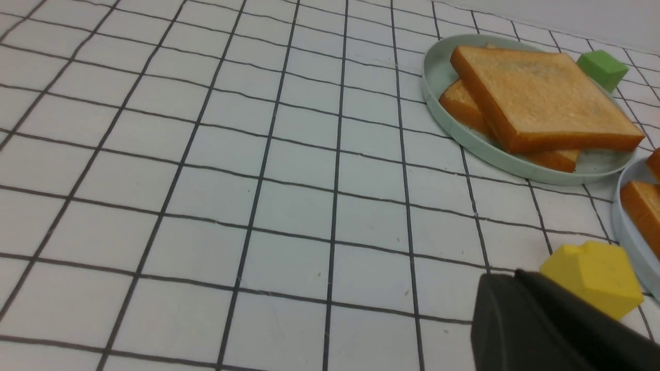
Of point (238,133) and point (115,244), the one sitting further away is point (238,133).
Measured from the camera, the closer of the yellow block @ (593,275) and point (78,123) is the yellow block @ (593,275).
Point (439,37) has a depth from the camera of 0.463 m.
The depth at point (324,113) is 0.341 m.
The camera sees point (221,329) at a depth of 0.215 m.
